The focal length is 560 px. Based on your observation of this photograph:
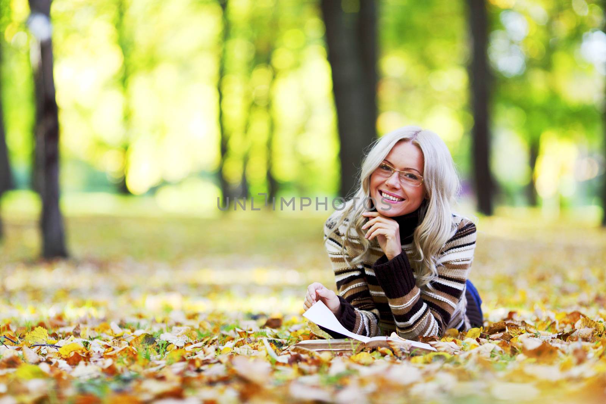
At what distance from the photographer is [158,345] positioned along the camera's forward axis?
301 cm

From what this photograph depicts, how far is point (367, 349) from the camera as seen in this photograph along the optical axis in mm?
2723

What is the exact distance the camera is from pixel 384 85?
20.7 meters

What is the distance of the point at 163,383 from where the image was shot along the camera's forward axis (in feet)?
6.82

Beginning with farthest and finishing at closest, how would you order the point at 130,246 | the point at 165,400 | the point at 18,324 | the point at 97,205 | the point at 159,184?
the point at 159,184 > the point at 97,205 > the point at 130,246 > the point at 18,324 > the point at 165,400

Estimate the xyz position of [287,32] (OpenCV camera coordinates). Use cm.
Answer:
(-57, -636, 2086)

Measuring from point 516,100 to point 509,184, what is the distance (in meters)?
29.3

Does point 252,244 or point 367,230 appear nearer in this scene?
point 367,230

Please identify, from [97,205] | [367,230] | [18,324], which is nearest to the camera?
[367,230]

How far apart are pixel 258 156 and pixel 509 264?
73.1ft

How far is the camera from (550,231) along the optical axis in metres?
12.1

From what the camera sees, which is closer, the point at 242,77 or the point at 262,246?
the point at 262,246

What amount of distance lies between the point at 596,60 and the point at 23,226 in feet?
53.1

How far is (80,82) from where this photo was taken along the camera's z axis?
74.7ft

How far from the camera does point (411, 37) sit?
17141mm

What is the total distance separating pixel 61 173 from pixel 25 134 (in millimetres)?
7201

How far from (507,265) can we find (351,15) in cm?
775

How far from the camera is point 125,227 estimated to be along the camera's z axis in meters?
13.2

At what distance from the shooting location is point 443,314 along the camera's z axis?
300cm

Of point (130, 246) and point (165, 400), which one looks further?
point (130, 246)

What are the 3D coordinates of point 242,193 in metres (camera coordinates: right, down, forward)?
(-2.74, -0.39, 25.06)

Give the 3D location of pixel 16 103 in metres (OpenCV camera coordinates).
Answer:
(-11.91, -4.10, 23.16)

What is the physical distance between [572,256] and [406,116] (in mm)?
14386
